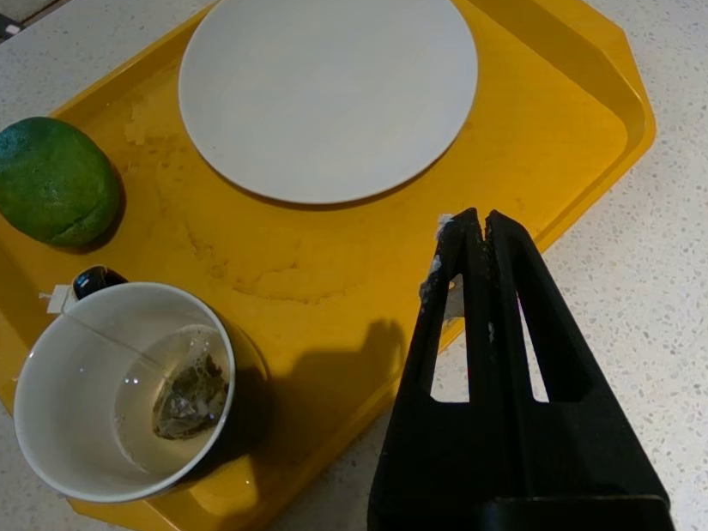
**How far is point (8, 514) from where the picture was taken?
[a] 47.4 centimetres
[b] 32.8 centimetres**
b

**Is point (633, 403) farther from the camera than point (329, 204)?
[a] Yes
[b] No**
b

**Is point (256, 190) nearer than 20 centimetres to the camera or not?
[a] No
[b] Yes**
a

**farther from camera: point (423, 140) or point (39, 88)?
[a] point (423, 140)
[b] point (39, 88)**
b

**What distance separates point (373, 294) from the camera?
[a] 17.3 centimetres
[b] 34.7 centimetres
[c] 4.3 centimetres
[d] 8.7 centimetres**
b

